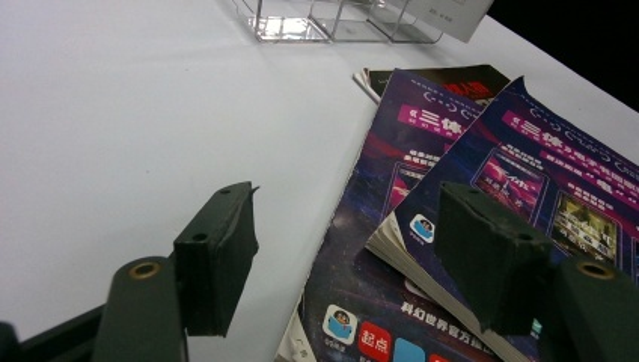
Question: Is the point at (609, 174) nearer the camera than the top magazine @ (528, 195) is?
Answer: No.

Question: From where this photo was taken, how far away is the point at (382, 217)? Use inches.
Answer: 6.8in.

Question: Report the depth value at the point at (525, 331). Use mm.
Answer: 74mm.

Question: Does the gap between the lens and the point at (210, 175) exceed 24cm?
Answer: No.

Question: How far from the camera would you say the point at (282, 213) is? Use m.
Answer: 0.168m.

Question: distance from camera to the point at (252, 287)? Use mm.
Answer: 138mm.

